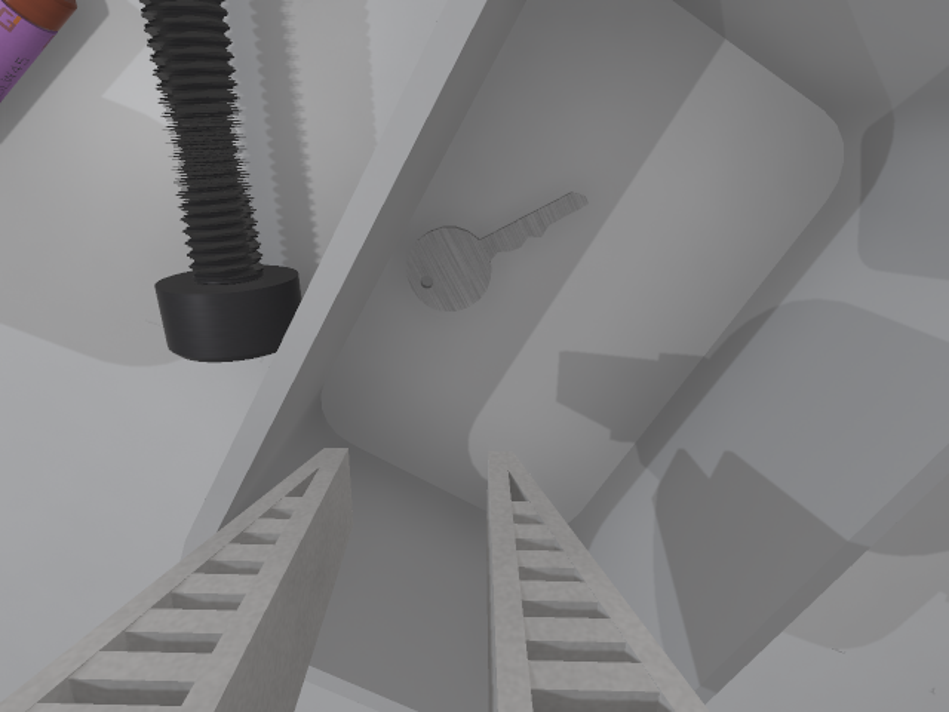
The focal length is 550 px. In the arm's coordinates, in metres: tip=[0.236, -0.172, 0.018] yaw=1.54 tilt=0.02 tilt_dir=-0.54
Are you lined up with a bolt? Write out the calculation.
Bolt: at (220, 215)
Spot straight below the gripper: (448, 340)
Error right in the image ≈ -0.059 m
Error up in the image ≈ 0.041 m
Image right, in the arm's axes = (cos(yaw), sin(yaw)) = (cos(1.54), sin(1.54)) = (0.031, 1.000)
Image up, in the arm's axes = (-sin(yaw), cos(yaw)) = (-1.000, 0.031)
Move = error right × image right + error up × image up = -0.059 × (0.031, 1.000) + 0.041 × (-1.000, 0.031) = (-0.043, -0.058) m
Goal = tip + move = (0.236, -0.172) + (-0.043, -0.058) = (0.193, -0.230) m
Distance to move = √((-0.043)² + (-0.058)²) = 0.072 m
Lined up (within 0.02 m)? 0.072 ≥ 0.02, so no
